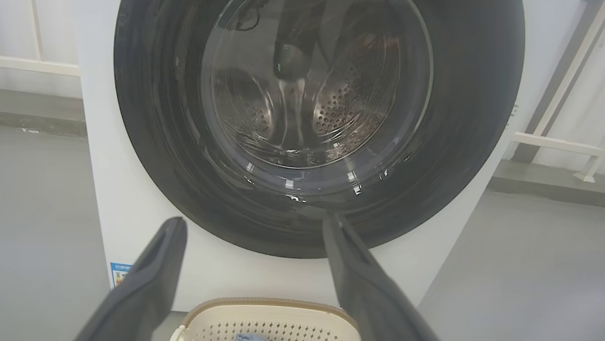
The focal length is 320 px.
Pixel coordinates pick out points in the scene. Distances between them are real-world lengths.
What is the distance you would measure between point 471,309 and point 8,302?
0.926 m

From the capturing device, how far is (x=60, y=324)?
48.8cm

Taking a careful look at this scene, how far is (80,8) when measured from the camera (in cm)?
30.0

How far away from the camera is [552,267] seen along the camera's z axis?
964 millimetres

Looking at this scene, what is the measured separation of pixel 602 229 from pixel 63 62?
1912 mm

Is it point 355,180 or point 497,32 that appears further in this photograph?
point 355,180

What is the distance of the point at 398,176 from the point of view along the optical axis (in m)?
0.447

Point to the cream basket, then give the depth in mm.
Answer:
(270, 316), 496 mm

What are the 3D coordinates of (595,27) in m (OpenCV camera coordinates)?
(0.957, -0.467, 1.101)

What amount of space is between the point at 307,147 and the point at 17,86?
4.018 ft

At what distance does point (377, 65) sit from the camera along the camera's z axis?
1.353ft

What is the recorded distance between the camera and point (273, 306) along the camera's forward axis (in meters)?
0.492

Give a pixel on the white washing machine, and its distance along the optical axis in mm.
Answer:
(108, 154), 382 mm

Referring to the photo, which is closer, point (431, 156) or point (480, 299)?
point (431, 156)

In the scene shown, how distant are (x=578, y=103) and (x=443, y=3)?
4.076ft

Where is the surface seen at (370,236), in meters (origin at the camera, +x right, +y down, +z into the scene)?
(0.094, 0.092, 0.463)

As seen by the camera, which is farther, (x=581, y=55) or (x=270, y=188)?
(x=581, y=55)

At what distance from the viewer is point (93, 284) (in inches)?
22.27

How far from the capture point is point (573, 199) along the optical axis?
1.297m
